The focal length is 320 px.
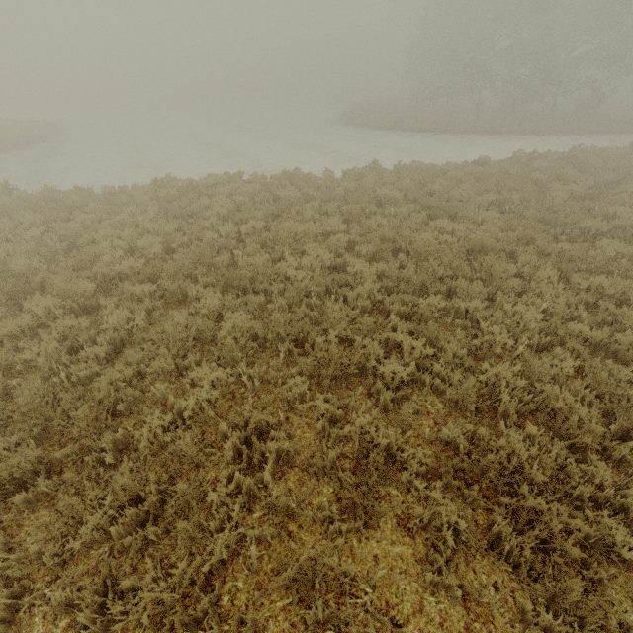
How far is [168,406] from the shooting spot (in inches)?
169

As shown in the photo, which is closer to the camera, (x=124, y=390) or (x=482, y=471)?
(x=482, y=471)

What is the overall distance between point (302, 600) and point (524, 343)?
4.82m

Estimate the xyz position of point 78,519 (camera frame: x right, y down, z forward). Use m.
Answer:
(-2.35, 2.01, 3.13)

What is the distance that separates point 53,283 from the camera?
6.75 meters

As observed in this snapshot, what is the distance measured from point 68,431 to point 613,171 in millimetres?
20747

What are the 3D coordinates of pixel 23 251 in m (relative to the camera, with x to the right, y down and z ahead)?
(-7.01, -1.55, 7.57)

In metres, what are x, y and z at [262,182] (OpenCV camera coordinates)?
(-2.22, -5.51, 13.02)

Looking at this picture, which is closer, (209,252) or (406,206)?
(209,252)

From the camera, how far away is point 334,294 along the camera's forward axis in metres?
6.62

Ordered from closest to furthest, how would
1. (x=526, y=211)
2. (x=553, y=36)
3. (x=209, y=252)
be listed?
(x=209, y=252), (x=526, y=211), (x=553, y=36)

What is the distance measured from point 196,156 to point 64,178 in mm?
7408

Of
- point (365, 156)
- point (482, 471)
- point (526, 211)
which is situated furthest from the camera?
point (365, 156)

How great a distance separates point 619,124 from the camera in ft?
85.7

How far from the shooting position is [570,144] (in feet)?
73.8

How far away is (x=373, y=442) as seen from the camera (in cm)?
400

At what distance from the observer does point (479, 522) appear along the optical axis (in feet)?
11.1

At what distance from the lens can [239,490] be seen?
11.8ft

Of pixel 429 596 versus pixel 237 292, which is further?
pixel 237 292

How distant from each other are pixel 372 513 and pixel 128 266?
6.74 meters

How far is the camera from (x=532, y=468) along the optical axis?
11.8ft
